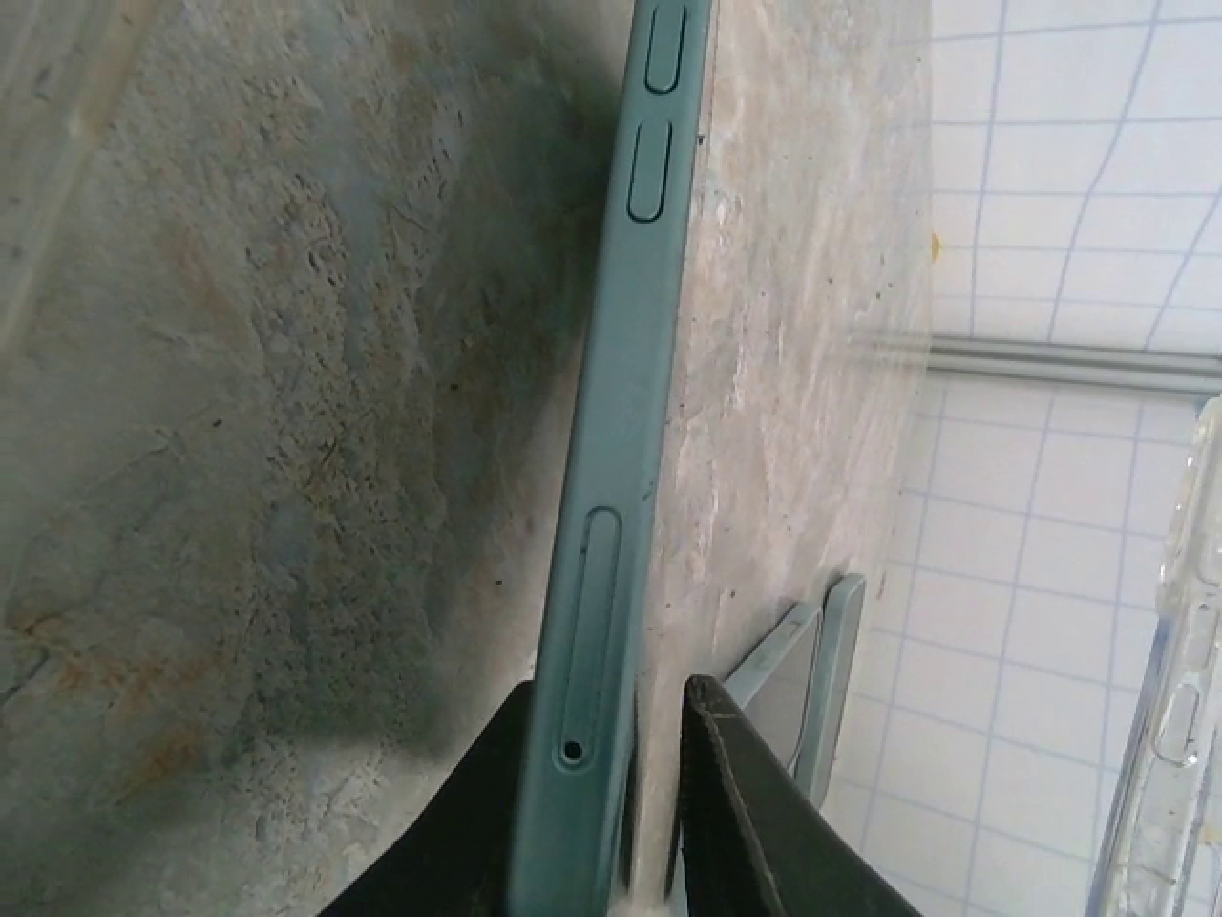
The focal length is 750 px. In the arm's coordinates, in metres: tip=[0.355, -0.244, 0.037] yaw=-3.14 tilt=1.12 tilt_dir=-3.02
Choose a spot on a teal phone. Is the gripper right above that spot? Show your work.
Teal phone: at (583, 717)
Spot straight below the gripper: (432, 658)
Offset right in the picture ≈ -0.020 m, ignoring height (the point only appears right of the landing spot because of the viewpoint)
Offset up in the picture ≈ 0.018 m, ignoring height (the point only appears below the landing spot because of the viewpoint)
Picture right, in the arm's axes = (cos(yaw), sin(yaw)) = (cos(-3.14), sin(-3.14)) = (-1.000, -0.002)
Picture up, in the arm's axes = (-sin(yaw), cos(yaw)) = (0.002, -1.000)
Move = offset right * picture right + offset up * picture up = -0.020 * (-1.000, -0.002) + 0.018 * (0.002, -1.000) = (0.020, -0.018) m
New position = tip + move = (0.355, -0.244) + (0.020, -0.018) = (0.375, -0.262) m
Length of the move = sqrt(0.020^2 + (-0.018)^2) = 0.027 m
Lined up (within 0.02 m)? 0.027 >= 0.02, so no
